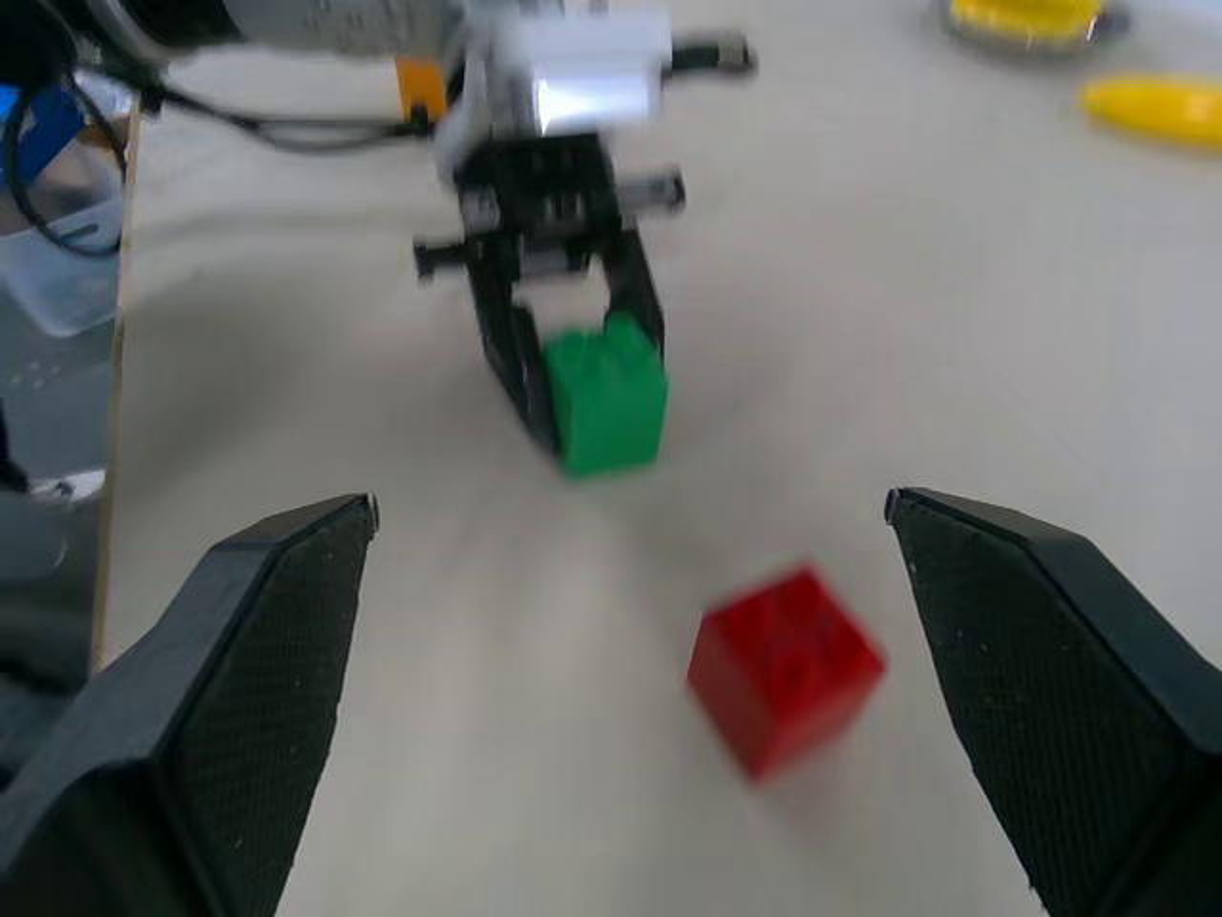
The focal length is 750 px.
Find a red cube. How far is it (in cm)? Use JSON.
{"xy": [783, 665], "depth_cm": 16.6}
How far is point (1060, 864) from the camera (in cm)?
6.7
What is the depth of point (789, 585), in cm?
17.9
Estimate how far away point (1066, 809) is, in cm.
6.7
